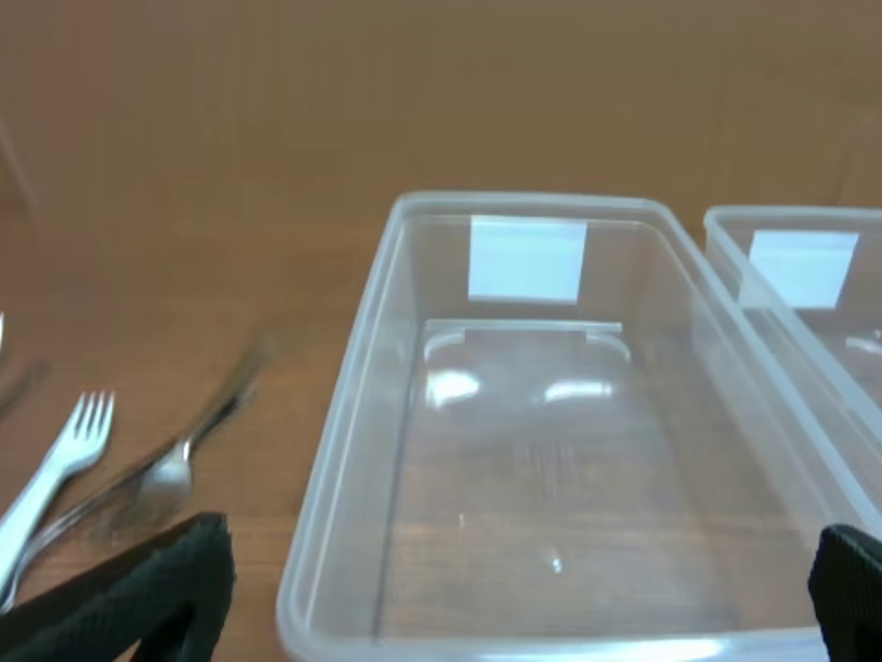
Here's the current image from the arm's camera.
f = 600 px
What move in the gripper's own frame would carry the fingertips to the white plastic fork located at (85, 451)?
You'd move 24.0 centimeters left, 12.7 centimeters down and 18.9 centimeters forward.
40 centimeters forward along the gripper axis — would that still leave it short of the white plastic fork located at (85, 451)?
Nope
